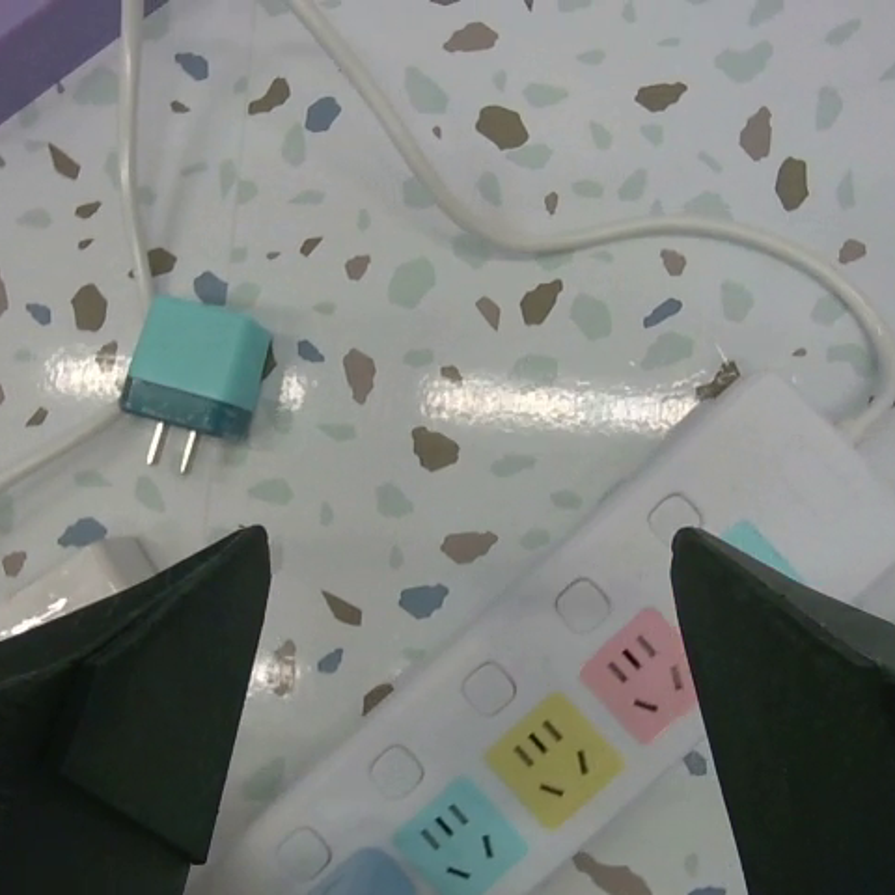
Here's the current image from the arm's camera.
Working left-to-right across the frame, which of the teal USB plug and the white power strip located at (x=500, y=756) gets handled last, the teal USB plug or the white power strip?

the white power strip

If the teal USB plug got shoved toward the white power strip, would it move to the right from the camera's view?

yes

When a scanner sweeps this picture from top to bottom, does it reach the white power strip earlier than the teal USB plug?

no

